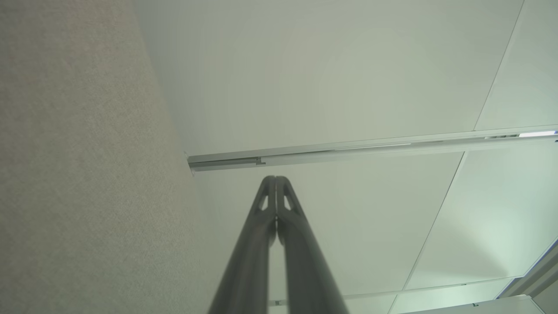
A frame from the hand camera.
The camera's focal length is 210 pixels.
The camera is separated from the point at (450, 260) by 114 centimeters.
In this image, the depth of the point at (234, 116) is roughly 65 centimeters.
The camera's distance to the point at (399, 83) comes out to 64 centimeters.
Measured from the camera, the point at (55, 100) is 15 centimeters away.
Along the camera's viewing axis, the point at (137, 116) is 26 centimeters out.
